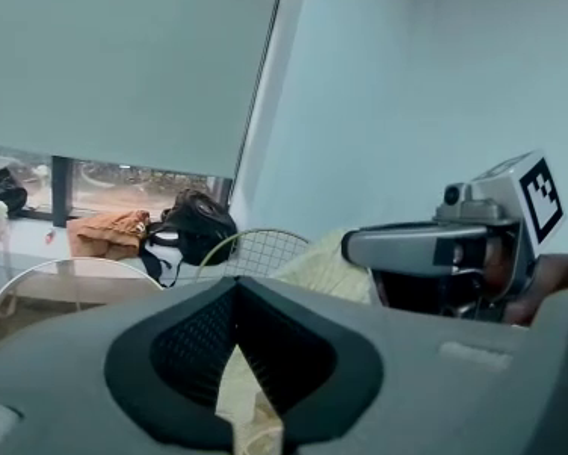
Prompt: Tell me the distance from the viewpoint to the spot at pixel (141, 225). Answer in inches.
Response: Roughly 39.0 inches from the viewpoint.

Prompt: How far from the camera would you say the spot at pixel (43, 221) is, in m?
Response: It's roughly 0.790 meters from the lens.

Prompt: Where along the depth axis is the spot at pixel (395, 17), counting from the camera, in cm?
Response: 107.2 centimeters.

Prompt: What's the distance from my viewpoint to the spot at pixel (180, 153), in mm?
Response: About 978 millimeters.

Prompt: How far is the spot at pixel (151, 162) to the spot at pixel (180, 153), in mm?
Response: Roughly 147 millimeters in a straight line.

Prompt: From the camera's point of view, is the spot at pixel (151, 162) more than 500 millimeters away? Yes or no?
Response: Yes

